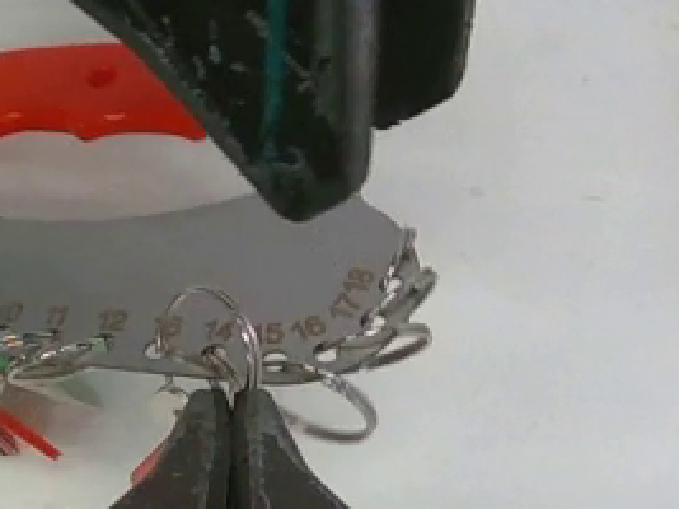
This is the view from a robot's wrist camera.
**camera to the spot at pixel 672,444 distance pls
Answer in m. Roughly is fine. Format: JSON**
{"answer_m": 0.32}

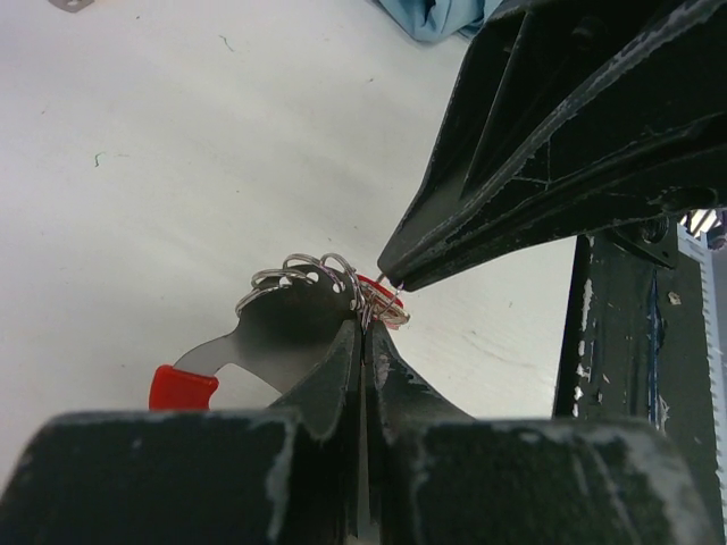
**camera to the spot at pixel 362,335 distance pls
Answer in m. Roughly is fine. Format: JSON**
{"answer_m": 0.13}

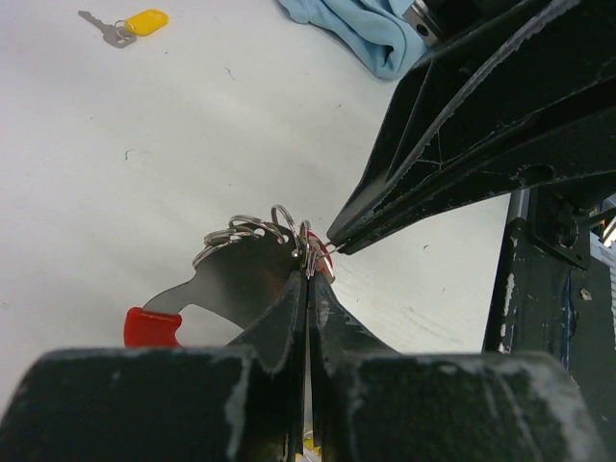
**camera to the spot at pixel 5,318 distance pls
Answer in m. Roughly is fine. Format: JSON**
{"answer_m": 0.20}

